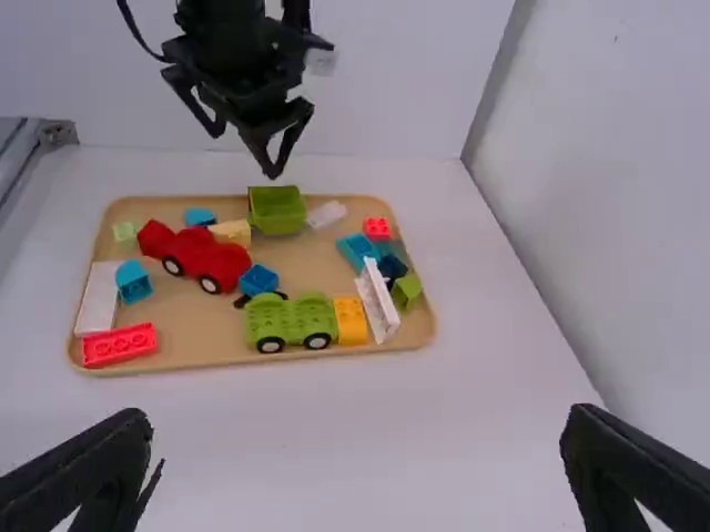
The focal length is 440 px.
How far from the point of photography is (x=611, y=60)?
0.493 meters

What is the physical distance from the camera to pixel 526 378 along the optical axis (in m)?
0.484

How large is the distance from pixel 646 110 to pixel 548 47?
204 mm

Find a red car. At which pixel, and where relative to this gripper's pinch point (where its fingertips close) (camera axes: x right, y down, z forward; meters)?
(205, 259), offset (-0.168, -0.047, 0.388)

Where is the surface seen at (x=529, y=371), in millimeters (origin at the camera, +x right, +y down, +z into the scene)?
(196, 114, 491)

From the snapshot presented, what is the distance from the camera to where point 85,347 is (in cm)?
41.1

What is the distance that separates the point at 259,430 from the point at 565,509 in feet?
0.941

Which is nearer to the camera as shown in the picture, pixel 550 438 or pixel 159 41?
pixel 550 438

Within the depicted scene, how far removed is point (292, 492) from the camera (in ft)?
1.194

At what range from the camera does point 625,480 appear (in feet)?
0.241

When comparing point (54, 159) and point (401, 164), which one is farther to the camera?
point (401, 164)

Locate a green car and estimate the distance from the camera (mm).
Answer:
(291, 324), 452 mm

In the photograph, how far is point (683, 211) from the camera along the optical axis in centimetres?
41.2

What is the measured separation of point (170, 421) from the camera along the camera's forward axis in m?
0.388

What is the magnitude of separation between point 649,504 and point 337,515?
0.339 m

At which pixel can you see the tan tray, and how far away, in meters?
(222, 359), 0.432 meters

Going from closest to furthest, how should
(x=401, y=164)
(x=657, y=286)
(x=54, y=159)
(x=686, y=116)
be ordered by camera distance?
(x=686, y=116) < (x=657, y=286) < (x=54, y=159) < (x=401, y=164)

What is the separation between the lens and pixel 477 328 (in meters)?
0.524

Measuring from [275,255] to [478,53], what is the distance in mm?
442

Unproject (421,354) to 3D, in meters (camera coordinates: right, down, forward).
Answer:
(0.072, 0.092, 0.484)

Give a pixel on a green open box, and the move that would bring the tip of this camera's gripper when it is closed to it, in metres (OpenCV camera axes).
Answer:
[276, 210], offset (-0.102, -0.113, 0.460)
